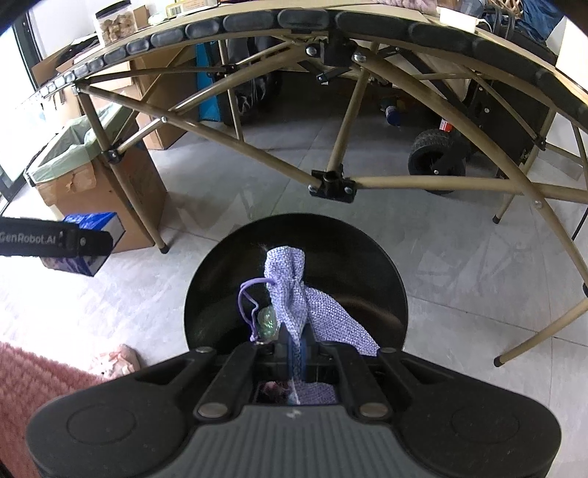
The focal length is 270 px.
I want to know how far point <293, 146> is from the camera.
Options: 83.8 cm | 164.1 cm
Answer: 83.8 cm
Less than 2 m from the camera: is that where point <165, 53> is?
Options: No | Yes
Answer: Yes
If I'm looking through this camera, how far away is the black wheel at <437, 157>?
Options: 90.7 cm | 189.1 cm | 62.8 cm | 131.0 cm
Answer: 62.8 cm
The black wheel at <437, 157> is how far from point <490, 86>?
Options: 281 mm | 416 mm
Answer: 281 mm
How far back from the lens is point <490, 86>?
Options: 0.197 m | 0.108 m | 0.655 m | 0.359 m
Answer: 0.359 m
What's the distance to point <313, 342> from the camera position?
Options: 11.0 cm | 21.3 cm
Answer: 11.0 cm
